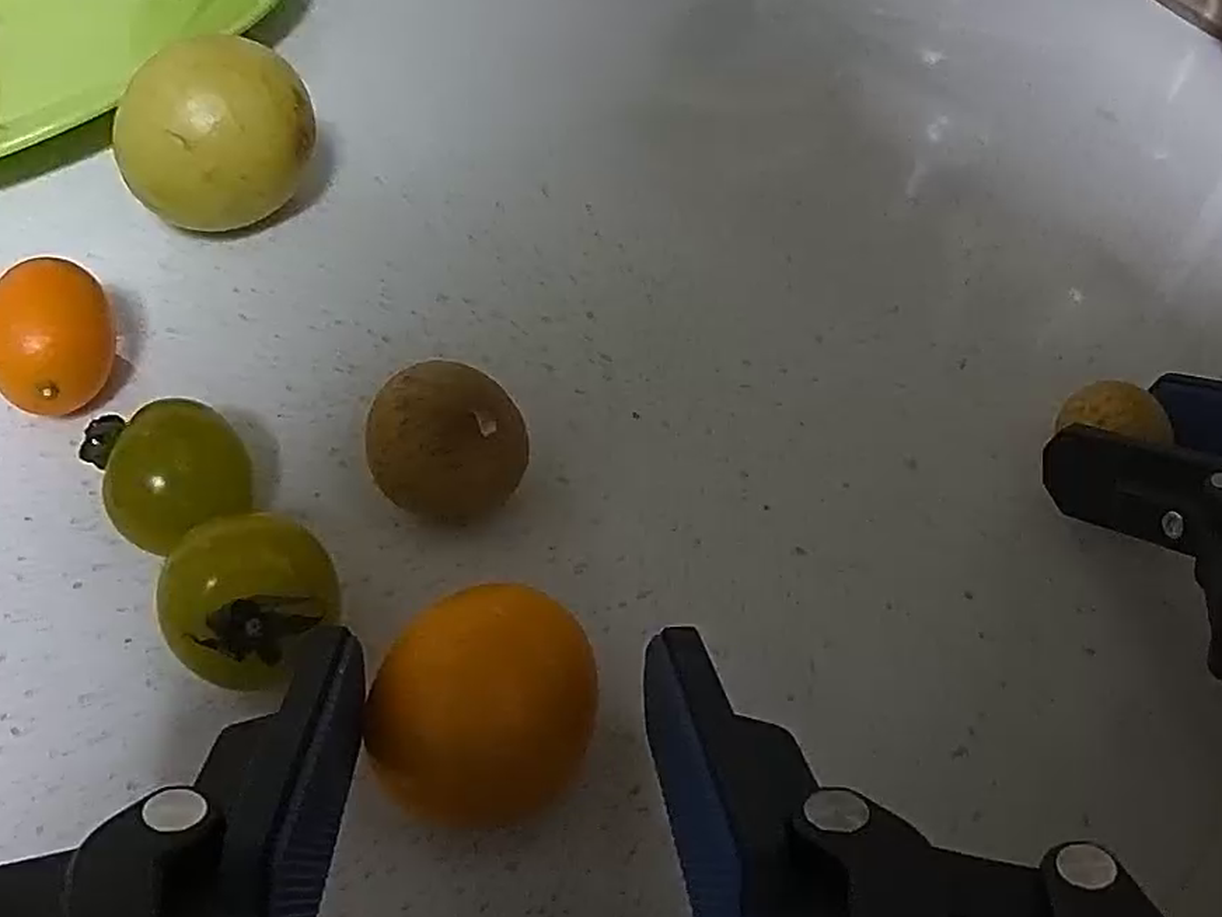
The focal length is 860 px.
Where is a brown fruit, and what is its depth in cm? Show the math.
Location: (447, 439)
Edge pixels: (370, 405), (521, 481)
Span in pixels = √((521 - 370)² + (481 - 405)²) = 169 px
True span ≈ 2.9 cm
Depth = focal length × true span / span in pixels = 860 × 2.9 / 169 = 14.8 cm
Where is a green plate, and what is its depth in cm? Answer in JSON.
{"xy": [10, 89], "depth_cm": 25.7}
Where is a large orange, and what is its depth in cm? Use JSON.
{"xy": [482, 703], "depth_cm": 10.4}
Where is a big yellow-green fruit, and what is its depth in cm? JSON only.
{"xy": [213, 131], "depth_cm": 17.8}
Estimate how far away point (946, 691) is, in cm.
13.8
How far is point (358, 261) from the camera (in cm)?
20.3
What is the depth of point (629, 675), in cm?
14.2
